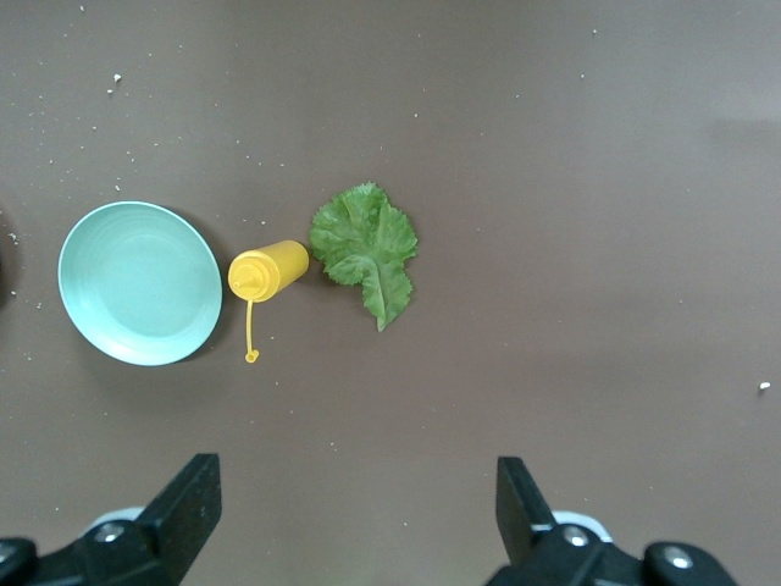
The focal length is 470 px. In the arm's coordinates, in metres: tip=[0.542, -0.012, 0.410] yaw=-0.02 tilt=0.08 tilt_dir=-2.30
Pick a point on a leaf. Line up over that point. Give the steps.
Leaf: at (364, 238)
Going straight down, the gripper lands at: (399, 285)
Error right in the image: about -0.040 m
Error up in the image: about 0.055 m
Image right, in the arm's axes = (cos(yaw), sin(yaw)) = (cos(-0.02), sin(-0.02)) = (1.000, -0.020)
Image up, in the arm's axes = (-sin(yaw), cos(yaw)) = (0.020, 1.000)
Move = error right * image right + error up * image up = -0.040 * (1.000, -0.020) + 0.055 * (0.020, 1.000) = (-0.039, 0.056) m
New position = tip + move = (0.542, -0.012) + (-0.039, 0.056) = (0.503, 0.044) m
Length of the move = sqrt((-0.039)^2 + 0.056^2) = 0.068 m
Lined up already (within 0.02 m)? 0.068 >= 0.02, so no
